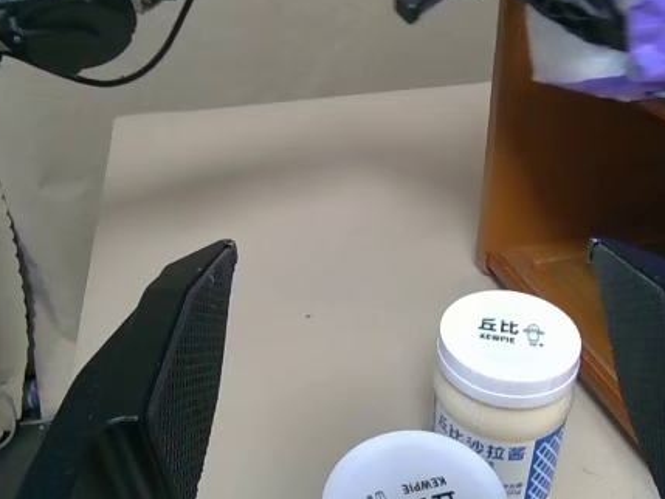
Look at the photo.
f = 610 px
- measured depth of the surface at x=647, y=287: 8.7 centimetres
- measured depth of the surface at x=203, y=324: 9.1 centimetres
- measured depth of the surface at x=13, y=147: 90.6 centimetres
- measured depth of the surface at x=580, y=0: 21.9 centimetres
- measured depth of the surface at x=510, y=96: 32.6 centimetres
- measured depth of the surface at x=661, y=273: 8.9 centimetres
